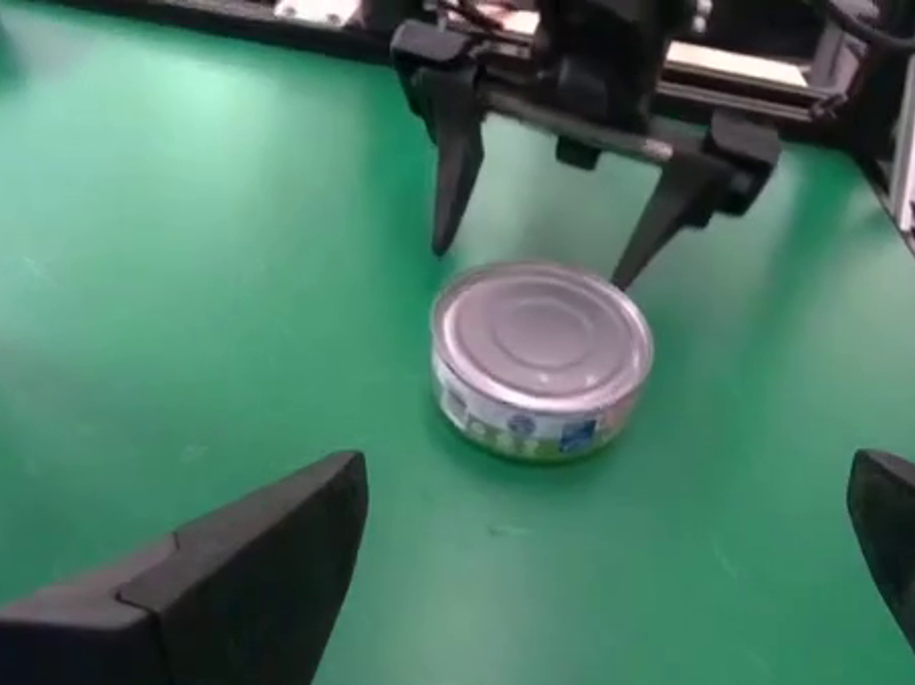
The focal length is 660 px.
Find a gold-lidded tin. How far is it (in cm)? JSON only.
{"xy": [544, 346], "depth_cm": 24.9}
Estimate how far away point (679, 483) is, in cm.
25.6
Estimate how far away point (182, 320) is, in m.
0.27
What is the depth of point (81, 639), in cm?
5.1
